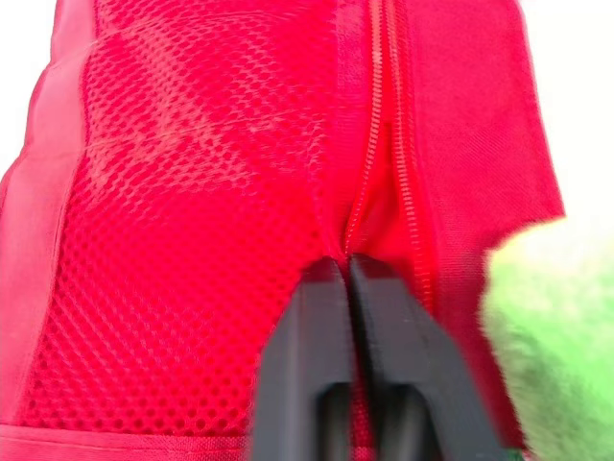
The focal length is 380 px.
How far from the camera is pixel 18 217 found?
0.421ft

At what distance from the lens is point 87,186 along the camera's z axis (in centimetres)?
12.1

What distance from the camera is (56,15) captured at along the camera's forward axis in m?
0.160

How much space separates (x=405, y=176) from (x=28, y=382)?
4.76 inches

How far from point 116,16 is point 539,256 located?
0.163 meters

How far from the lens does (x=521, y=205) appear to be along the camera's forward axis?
0.095 m

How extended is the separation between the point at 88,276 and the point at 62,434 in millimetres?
43

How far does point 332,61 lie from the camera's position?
11.2 cm

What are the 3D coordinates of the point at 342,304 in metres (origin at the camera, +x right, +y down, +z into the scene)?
(0.006, 0.014, 0.070)

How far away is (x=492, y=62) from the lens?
0.110m

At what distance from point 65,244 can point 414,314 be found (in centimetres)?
10.9

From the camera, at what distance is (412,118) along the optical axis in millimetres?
102

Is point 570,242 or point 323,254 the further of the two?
point 323,254

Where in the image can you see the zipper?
(369, 163)

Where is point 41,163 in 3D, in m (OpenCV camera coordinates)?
(-0.097, -0.025, 0.133)

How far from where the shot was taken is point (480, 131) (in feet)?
0.338

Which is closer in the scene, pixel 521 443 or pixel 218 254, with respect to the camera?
pixel 521 443

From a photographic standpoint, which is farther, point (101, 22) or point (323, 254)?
point (101, 22)
